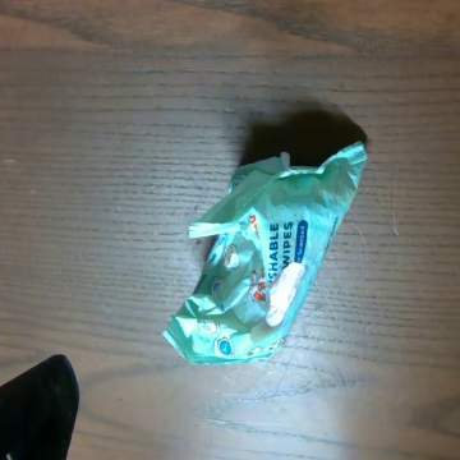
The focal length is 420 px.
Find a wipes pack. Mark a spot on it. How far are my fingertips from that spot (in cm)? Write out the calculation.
Where the fingertips would meet: pixel (271, 380), depth ≈ 9.5 cm
Wipes pack: pixel (270, 261), depth ≈ 16.0 cm
Ahead = object depth − fingertip depth = 16.0 − 9.5 = 6.5 cm
Right of the fingertips ≈ 0.0 cm
Down from the fingertips ≈ -2.2 cm
Straight-line distance = √(ahead² + right² + down²) = √(6.5² + 0.0² + (-2.2)²) = 6.9 cm
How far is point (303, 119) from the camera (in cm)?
18.2
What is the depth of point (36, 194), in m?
0.21
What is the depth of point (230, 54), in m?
0.17
